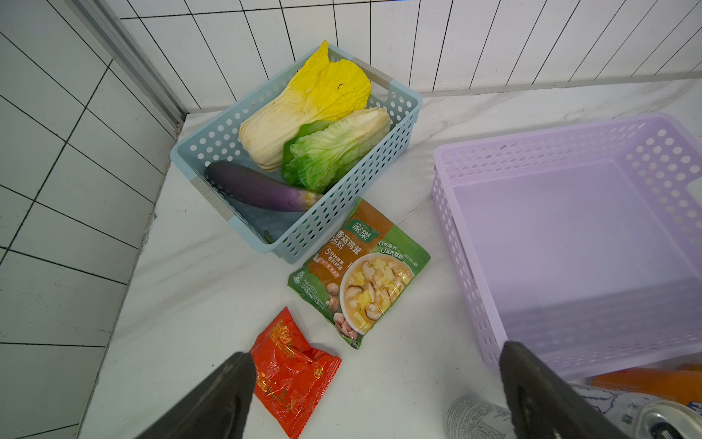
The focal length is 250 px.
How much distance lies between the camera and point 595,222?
0.353m

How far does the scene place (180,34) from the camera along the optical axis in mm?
385

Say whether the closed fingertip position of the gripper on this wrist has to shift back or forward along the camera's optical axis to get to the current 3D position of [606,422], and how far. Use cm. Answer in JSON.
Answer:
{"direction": "back", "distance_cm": 3.6}

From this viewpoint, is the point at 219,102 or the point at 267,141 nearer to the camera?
the point at 267,141

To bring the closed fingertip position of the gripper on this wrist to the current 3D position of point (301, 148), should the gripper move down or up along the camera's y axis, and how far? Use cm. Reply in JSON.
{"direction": "up", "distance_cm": 13.4}

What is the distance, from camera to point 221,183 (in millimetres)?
338

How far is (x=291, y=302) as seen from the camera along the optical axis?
315 mm

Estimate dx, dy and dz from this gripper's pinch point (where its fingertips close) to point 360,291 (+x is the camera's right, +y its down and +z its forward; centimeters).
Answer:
(-0.3, 3.3, 21.6)

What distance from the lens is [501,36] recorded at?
0.423m

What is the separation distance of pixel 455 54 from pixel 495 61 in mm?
86

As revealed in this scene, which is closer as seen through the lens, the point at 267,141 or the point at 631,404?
the point at 631,404

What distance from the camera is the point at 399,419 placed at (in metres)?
0.265

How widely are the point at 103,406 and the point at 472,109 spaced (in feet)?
2.119

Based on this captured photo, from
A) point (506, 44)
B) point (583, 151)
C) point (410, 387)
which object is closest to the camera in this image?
point (410, 387)

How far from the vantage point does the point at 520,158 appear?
0.356 meters

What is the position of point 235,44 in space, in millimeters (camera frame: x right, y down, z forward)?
(-210, -271, 403)

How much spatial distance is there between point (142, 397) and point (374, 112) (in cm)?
43.0

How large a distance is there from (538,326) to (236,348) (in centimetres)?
36.4

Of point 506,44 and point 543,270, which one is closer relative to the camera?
point 543,270

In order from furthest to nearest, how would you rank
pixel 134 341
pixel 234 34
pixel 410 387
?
pixel 234 34
pixel 134 341
pixel 410 387

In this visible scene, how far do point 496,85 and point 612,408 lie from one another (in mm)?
516

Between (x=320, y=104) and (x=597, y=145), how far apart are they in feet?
1.332

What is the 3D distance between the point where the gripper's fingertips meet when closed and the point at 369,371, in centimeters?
21.9

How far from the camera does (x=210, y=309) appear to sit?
314 millimetres

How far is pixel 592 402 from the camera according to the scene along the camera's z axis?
0.178 meters

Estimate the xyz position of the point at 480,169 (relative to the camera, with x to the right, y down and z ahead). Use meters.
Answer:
(0.170, -0.070, 0.359)

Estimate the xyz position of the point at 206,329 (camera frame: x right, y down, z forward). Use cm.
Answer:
(-19.4, 12.7, 30.4)
